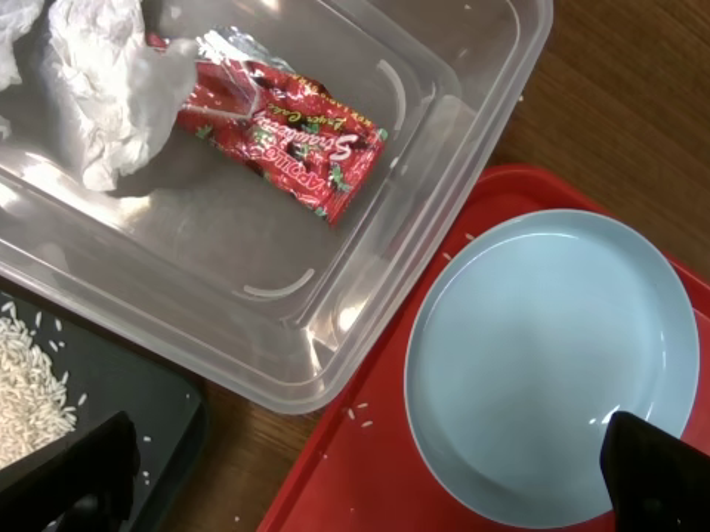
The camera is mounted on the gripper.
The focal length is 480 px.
Operator: Side offset from my fingertips to the red wrapper at <265, 113>?
Robot: left by 5.3 cm
Operator: Would you say the light blue plate at <555, 339> is less than 40 cm from the gripper's fingertips?
Robot: yep
Operator: Break down the path from the hand to the red tray at <361, 486> into its three gripper-frame parts.
Robot: left by 0.7 cm, down by 16.4 cm, forward by 12.2 cm
Operator: Please find the distance between the black tray at <127, 383> and the gripper's fingertips.
Robot: 20.4 cm
Operator: how much further does the gripper need to advance to be level with the red wrapper at <265, 113>
Robot: 17.2 cm
Operator: Camera frame question: should the TCP go up or down to point at the red wrapper at <265, 113>?
Robot: up
